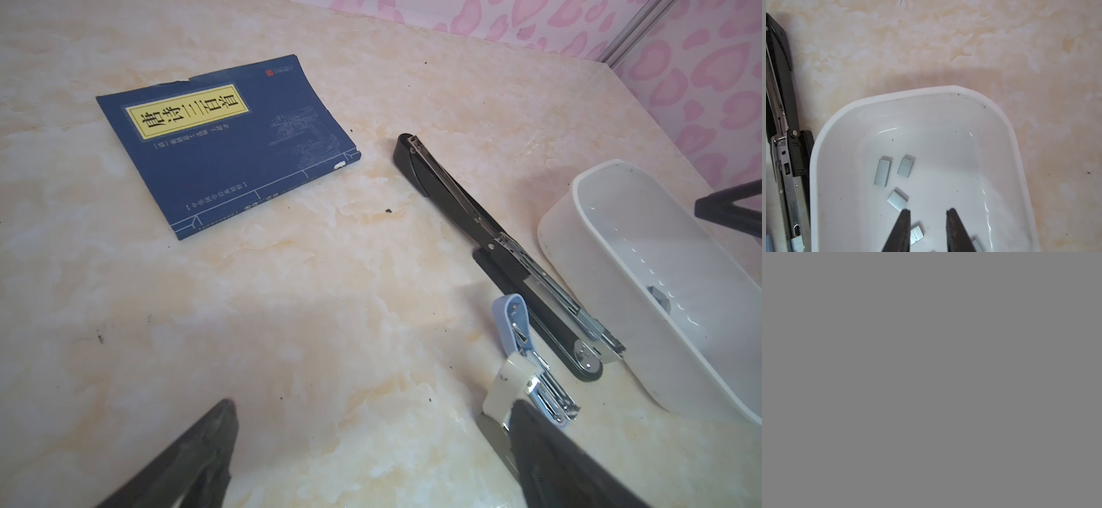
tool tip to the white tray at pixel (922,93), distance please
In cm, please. about 8.7 cm
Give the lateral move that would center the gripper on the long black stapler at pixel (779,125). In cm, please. 15.0 cm to the left
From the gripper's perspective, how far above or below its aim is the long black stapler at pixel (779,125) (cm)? 0.1 cm up
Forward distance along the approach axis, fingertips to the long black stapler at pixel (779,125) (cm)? about 9.8 cm
